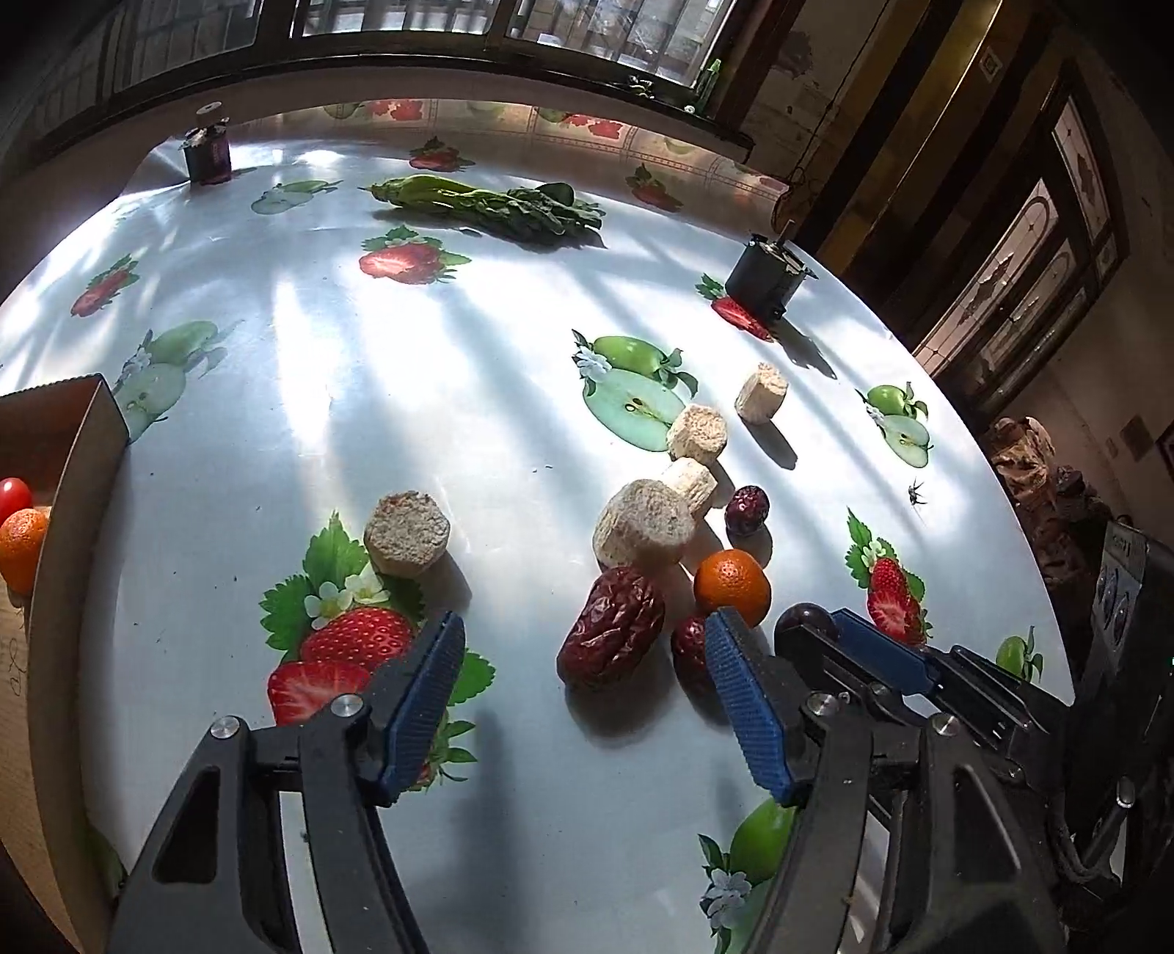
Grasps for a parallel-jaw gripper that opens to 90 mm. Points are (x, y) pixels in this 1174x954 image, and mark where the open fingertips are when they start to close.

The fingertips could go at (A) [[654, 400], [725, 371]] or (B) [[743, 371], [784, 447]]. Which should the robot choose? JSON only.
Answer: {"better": "B", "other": "misses"}

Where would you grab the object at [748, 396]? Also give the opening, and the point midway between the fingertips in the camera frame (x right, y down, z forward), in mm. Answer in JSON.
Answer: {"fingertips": [[723, 382], [784, 432]], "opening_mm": 47, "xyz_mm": [99, -52, 248]}

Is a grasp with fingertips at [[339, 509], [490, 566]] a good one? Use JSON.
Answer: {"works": true}

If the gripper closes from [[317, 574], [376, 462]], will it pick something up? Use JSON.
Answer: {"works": false, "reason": "misses"}

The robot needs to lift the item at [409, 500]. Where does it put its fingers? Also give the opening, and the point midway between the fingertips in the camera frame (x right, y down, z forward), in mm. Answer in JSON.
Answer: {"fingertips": [[335, 549], [477, 539]], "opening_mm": 51, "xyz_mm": [-61, 17, 144]}

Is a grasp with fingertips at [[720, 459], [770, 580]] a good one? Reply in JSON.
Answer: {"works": false, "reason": "blocked"}

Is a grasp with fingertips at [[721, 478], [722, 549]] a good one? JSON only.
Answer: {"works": false, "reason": "slips"}

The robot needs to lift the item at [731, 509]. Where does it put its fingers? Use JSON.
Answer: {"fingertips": [[743, 560], [746, 481]]}

